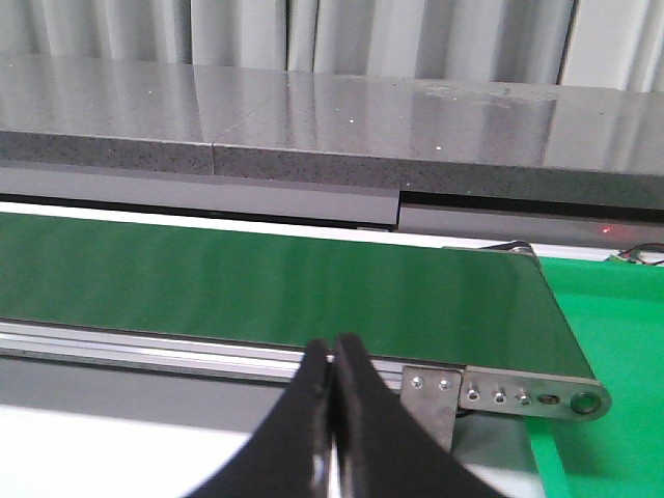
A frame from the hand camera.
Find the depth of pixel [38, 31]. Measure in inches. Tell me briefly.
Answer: It's about 48.7 inches away.
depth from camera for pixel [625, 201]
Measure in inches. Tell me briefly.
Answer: 22.2 inches or so.
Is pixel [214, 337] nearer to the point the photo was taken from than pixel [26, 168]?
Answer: Yes.
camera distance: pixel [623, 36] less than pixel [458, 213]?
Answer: No.
